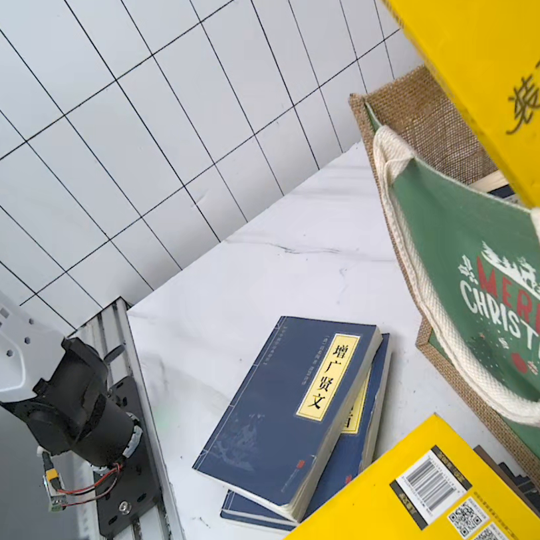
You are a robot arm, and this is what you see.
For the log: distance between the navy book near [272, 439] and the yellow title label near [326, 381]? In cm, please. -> 7.1 centimetres
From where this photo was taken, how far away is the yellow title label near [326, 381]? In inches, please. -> 16.9 inches
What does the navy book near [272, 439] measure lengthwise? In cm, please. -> 18.2 centimetres
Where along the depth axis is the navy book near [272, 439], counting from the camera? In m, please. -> 0.412 metres
